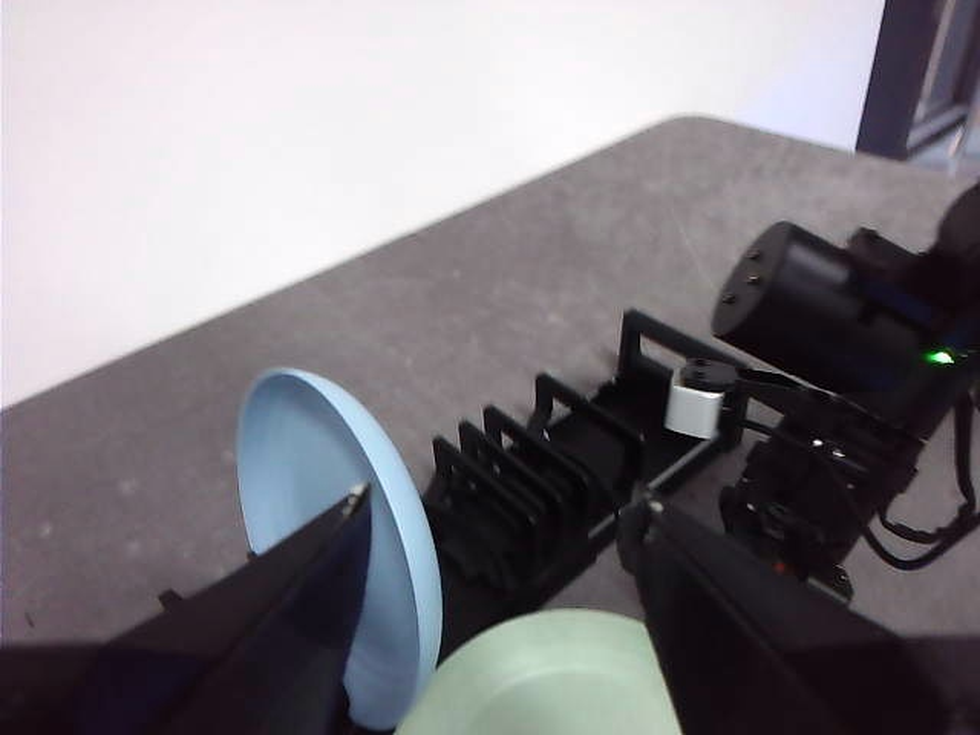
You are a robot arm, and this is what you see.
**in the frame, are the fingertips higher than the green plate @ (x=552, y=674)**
Yes.

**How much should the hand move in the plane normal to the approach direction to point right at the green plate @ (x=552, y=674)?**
It's 1 in right and 10 in down in the gripper's frame.

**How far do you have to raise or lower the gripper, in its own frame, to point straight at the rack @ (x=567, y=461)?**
The up/down move of the end effector in its own frame that lines it up with the rack @ (x=567, y=461) is 6 in down.

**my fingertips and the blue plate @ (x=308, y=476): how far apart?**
My estimate: 13 in.

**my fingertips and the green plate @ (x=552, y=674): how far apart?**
My estimate: 14 in.

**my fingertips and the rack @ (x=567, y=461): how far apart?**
My estimate: 14 in.

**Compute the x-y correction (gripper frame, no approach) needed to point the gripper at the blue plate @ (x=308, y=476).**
The alignment correction needed for the blue plate @ (x=308, y=476) in the gripper's own frame is 5 in left and 6 in down.

